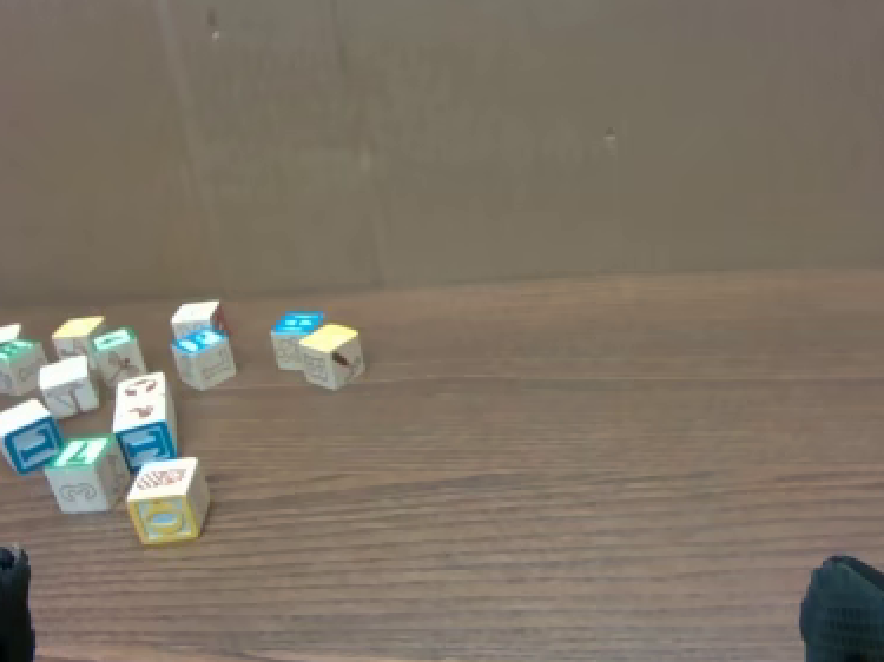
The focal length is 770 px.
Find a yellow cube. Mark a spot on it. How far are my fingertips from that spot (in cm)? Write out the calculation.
Where the fingertips would meet: pixel (436, 593), depth: about 9.5 cm
Yellow cube: pixel (166, 507), depth: about 37.9 cm
Ahead = object depth - fingertip depth = 37.9 - 9.5 = 28.4 cm
Right of the fingertips: about -13.5 cm
Down from the fingertips: about 6.2 cm
Distance = sqrt(ahead^2 + right^2 + down^2) = sqrt(28.4^2 + (-13.5)^2 + 6.2^2) = 32.1 cm
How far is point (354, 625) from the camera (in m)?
0.327
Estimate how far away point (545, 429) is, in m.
0.439
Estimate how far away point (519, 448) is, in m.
0.426
